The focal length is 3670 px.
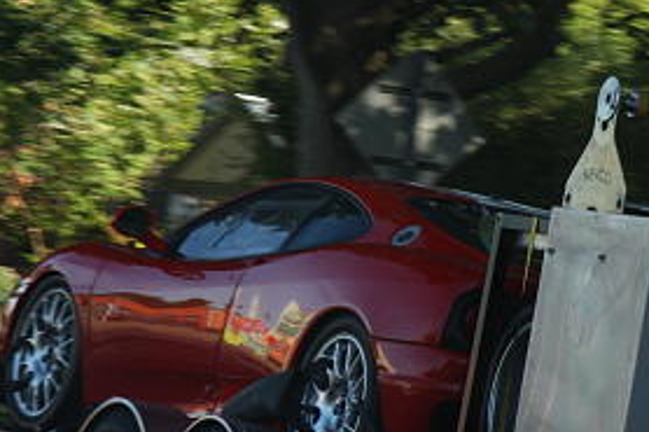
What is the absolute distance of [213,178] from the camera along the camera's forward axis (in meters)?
47.7

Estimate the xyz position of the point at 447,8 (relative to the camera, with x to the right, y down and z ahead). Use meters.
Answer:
(0.87, -1.48, 26.17)

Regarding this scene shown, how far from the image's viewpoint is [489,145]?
2965cm

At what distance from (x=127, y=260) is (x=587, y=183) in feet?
19.7

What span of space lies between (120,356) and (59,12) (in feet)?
94.4

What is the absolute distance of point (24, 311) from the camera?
19869 millimetres

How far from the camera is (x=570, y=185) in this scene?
13035mm

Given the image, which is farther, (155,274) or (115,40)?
(115,40)

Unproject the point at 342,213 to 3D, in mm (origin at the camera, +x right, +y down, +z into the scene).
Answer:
(78, -10, 16394)

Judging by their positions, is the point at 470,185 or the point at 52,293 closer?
the point at 52,293

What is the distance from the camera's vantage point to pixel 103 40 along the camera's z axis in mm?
46962

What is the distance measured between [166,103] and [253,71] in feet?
48.8

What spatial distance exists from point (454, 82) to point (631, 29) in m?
3.70

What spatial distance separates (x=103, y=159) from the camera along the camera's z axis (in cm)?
5135

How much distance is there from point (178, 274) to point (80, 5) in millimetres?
29119

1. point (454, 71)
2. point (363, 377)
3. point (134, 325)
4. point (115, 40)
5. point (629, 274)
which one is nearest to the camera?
point (629, 274)

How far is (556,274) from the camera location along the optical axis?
12.8 meters

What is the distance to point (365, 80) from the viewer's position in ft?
87.1

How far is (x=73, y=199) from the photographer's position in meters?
52.3

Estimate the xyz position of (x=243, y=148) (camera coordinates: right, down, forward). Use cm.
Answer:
(-74, -62, 3379)

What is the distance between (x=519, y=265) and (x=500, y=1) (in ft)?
32.7

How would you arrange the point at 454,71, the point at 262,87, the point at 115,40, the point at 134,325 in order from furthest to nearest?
1. the point at 115,40
2. the point at 262,87
3. the point at 454,71
4. the point at 134,325

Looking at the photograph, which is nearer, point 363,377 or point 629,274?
point 629,274
